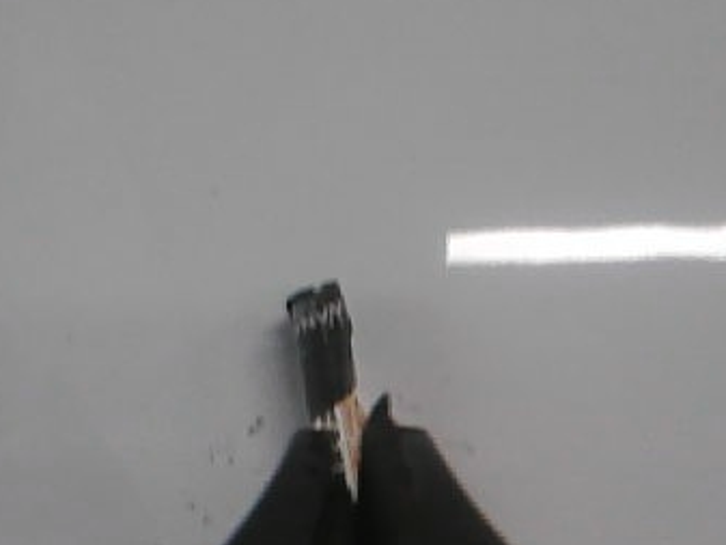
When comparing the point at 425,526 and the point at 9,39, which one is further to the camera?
the point at 9,39

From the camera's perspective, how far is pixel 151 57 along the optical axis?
0.393m

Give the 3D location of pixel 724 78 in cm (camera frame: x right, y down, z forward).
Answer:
(13.3, -7.1, 38.8)

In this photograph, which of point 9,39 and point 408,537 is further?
point 9,39

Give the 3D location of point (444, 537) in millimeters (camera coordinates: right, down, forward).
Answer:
(7, 24, 96)

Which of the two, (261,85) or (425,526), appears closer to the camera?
(425,526)

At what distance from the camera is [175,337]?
0.393 metres

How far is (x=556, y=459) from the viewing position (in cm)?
39.1

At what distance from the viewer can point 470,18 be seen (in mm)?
390

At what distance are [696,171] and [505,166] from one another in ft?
0.230

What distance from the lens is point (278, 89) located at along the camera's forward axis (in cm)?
39.2

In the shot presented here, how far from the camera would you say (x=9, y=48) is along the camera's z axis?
39.4cm

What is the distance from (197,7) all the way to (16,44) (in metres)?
0.069

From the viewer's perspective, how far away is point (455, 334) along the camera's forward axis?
0.391 m

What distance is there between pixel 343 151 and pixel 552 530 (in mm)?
160

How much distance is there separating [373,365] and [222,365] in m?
0.056

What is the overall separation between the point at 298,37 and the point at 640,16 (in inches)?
4.98

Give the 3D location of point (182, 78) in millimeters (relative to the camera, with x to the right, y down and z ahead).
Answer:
(-67, -72, 393)

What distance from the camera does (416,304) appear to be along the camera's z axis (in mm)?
392

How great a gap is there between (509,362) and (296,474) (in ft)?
0.938

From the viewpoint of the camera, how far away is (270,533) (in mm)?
99
